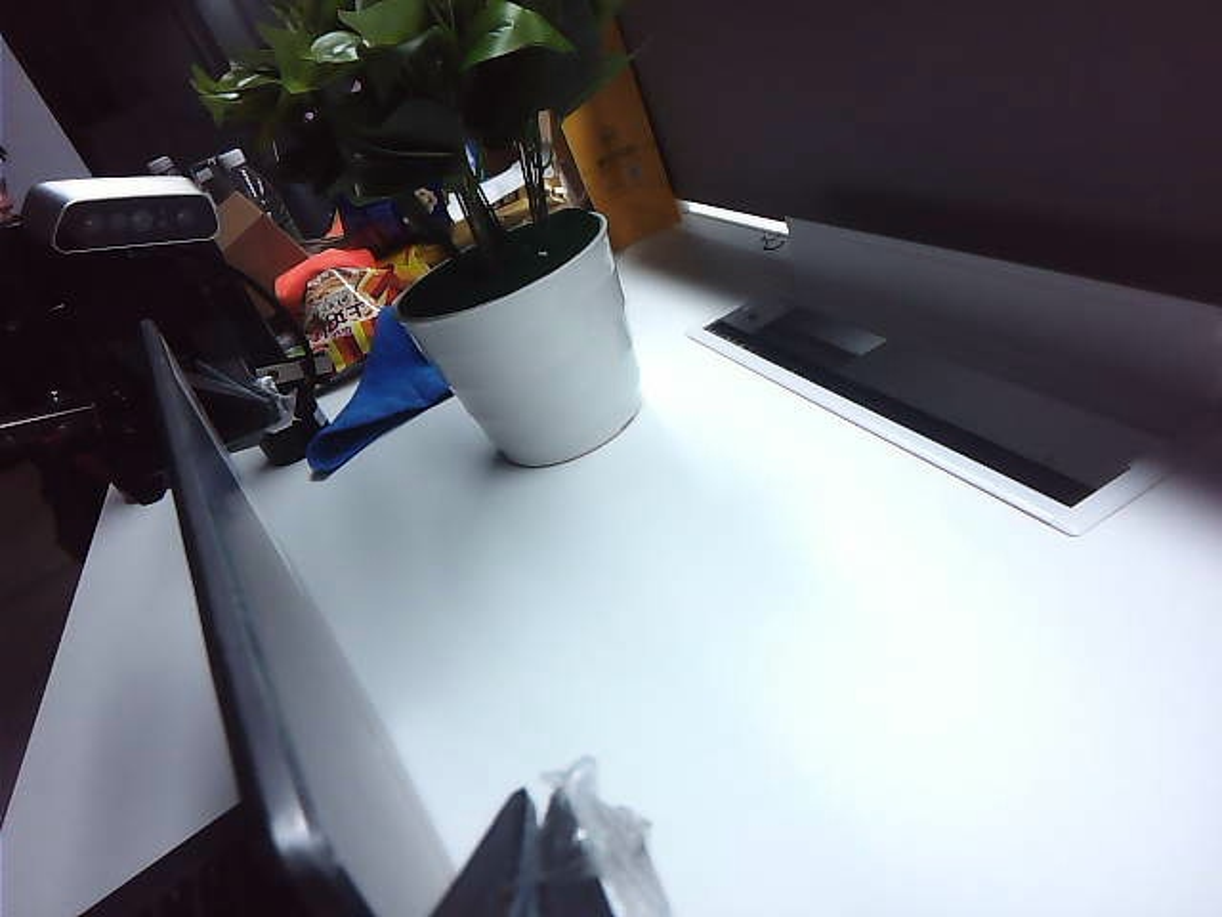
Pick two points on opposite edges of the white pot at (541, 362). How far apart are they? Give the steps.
Actual size ≈ 11.5 cm
Opposite edges: (460, 401), (623, 313)
Apparent size = √((623 - 460)² + (401 - 313)²) = 185 px
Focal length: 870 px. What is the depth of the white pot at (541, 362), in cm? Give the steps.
Distance = focal length × actual size / apparent size = 870 × 11.5 / 185 = 54.1 cm
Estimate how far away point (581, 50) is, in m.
0.470
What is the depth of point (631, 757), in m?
0.381
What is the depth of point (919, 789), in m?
0.320
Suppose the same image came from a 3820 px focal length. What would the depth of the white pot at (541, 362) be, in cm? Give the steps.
Distance = focal length × actual size / apparent size = 3820 × 11.5 / 185 = 237.5 cm
